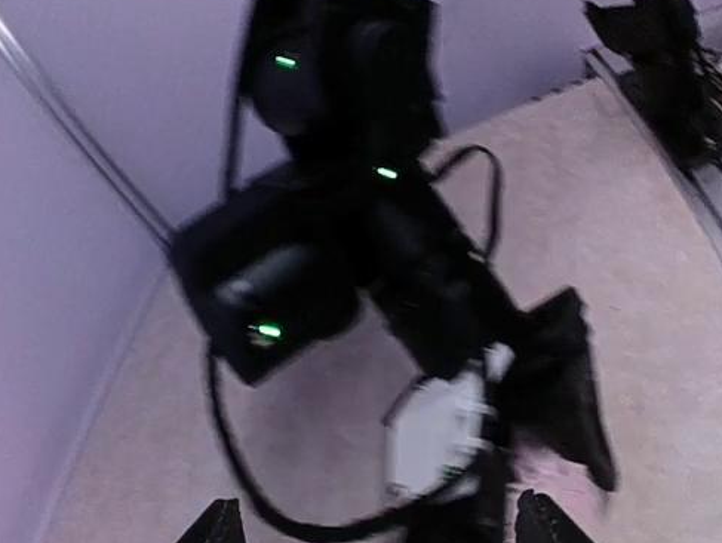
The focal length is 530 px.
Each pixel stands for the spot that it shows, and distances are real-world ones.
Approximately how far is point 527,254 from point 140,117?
2.073ft

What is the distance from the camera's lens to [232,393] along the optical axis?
49.2 cm

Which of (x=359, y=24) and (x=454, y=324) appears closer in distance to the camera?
(x=359, y=24)

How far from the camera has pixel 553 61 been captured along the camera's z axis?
2.075ft

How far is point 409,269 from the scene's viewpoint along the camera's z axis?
0.743 ft

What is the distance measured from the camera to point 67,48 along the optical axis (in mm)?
675

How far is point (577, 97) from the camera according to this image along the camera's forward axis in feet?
1.792

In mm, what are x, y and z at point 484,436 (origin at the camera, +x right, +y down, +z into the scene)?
(43, 59, 176)

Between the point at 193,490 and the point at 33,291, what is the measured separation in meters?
0.398

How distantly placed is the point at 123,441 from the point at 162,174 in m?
0.460

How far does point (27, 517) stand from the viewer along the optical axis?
50.0cm

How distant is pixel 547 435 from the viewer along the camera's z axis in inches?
8.65

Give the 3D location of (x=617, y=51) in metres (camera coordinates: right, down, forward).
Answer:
(0.228, -0.196, 0.401)

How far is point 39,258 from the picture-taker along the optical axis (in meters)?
0.647

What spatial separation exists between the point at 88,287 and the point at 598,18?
73.6 centimetres

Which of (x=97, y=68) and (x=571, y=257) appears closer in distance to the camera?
(x=571, y=257)

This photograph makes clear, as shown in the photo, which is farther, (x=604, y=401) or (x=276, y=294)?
(x=604, y=401)

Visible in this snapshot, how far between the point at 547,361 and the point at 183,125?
700 mm

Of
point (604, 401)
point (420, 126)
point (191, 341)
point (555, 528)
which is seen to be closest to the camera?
point (555, 528)

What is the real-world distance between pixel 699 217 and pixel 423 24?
270mm

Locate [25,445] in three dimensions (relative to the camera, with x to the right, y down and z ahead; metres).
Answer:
(-0.419, 0.218, 0.538)

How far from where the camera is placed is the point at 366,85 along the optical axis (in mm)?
197

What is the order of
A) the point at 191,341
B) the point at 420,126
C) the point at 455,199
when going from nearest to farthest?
the point at 420,126 → the point at 455,199 → the point at 191,341
